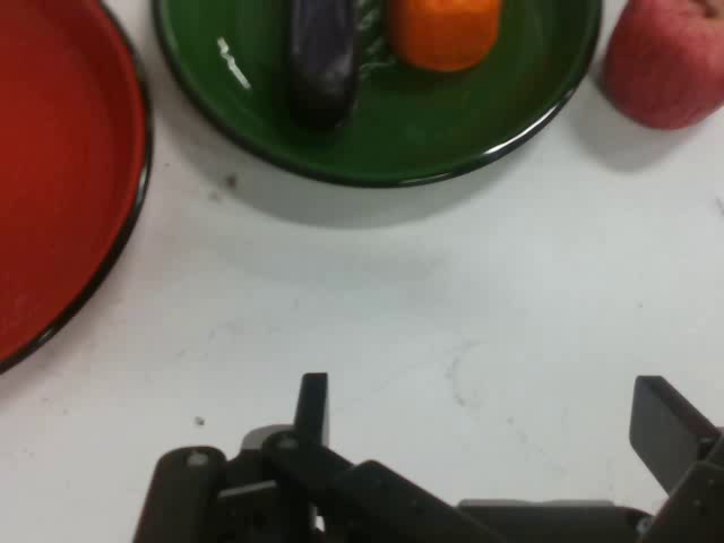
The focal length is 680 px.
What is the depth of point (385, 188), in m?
0.313
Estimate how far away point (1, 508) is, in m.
0.301
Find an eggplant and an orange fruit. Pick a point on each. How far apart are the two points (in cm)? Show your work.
Eggplant: at (322, 58), depth ≈ 30.9 cm
Orange fruit: at (444, 32), depth ≈ 32.5 cm
Difference in the image plane ≈ 5.9 cm
Depth difference = 32.5 − 30.9 = 1.6 cm
Total distance = √(difference in the image plane² + depth difference²) = √(5.9² + 1.6²) = 6.1 cm
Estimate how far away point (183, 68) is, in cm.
32.0
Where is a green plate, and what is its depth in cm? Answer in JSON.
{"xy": [453, 136], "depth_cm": 34.0}
